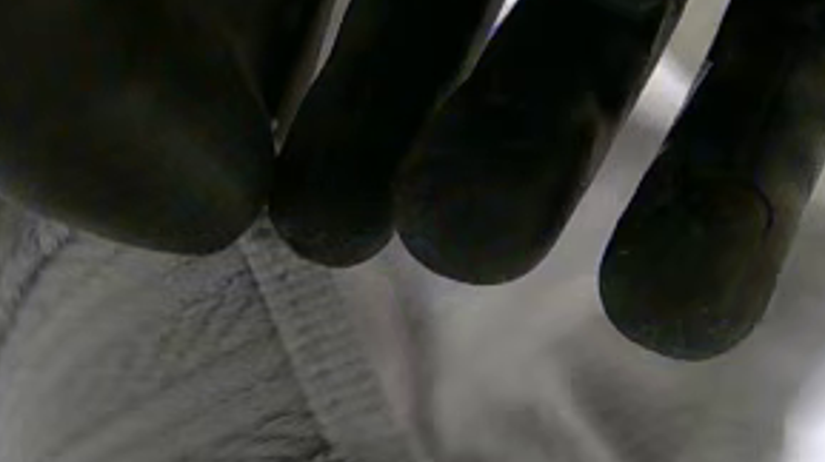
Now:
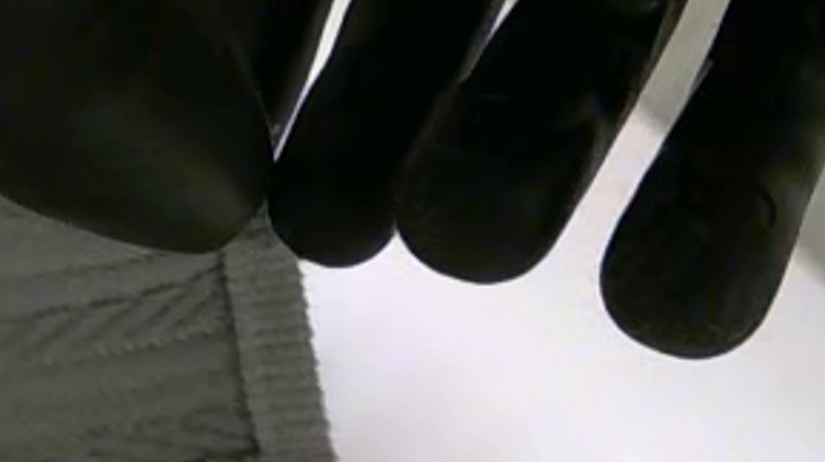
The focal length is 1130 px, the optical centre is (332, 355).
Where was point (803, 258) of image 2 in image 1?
out of view
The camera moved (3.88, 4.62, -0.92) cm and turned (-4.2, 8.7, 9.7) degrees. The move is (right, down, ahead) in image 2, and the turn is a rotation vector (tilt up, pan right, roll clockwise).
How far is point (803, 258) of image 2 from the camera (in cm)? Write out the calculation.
Same point in image 1: out of view, so can't triangulate
Depth by eye ≈ 60.1 cm
